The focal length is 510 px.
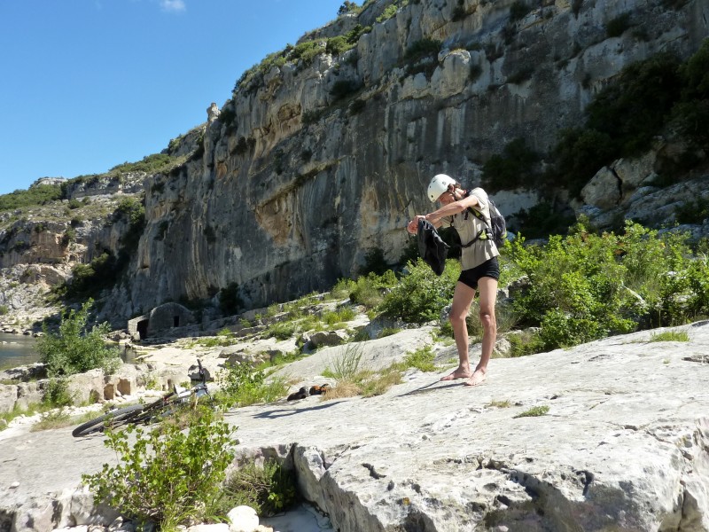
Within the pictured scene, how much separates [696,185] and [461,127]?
11212 mm

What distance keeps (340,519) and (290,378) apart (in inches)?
191

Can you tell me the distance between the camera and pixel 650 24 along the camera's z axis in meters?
19.4

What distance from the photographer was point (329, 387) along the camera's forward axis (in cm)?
513

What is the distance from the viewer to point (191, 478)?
2.62m

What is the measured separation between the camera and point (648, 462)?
187cm

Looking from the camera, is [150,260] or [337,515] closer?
[337,515]

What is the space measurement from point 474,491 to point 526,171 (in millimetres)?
20989

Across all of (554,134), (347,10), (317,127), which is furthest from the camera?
(347,10)

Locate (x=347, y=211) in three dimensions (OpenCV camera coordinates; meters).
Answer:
(-0.36, -2.97, 27.77)

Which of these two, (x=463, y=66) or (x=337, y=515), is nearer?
(x=337, y=515)

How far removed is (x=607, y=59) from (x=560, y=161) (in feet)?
14.4

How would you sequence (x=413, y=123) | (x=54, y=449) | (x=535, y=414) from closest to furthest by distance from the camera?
(x=535, y=414)
(x=54, y=449)
(x=413, y=123)

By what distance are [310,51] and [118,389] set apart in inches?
1085

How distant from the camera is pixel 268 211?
33.9m

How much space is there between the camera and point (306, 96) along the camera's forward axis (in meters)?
31.8

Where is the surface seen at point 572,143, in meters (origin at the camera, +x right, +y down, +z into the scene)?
(8.40, -4.74, 19.69)

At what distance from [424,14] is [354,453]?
28425mm

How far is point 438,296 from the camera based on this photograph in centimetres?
962

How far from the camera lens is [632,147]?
17281 mm

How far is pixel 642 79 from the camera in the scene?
1850 centimetres

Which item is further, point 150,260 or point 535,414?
point 150,260

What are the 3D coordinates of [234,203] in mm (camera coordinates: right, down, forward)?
(-8742, -4549, 37125)
